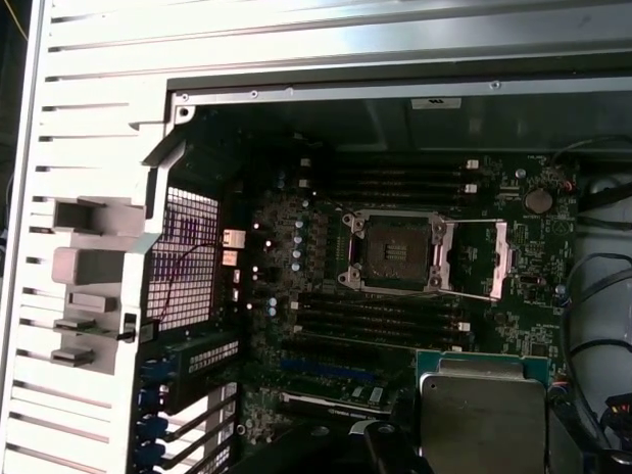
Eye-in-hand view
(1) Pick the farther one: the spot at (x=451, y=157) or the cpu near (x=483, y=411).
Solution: spot at (x=451, y=157)
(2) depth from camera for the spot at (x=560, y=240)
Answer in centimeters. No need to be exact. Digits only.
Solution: 33
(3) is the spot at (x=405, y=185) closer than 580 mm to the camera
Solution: Yes.
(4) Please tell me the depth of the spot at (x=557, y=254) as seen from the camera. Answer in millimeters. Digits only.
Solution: 332
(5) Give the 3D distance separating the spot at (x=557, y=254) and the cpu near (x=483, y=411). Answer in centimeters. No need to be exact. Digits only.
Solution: 26
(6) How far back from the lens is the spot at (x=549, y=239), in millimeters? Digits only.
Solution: 333
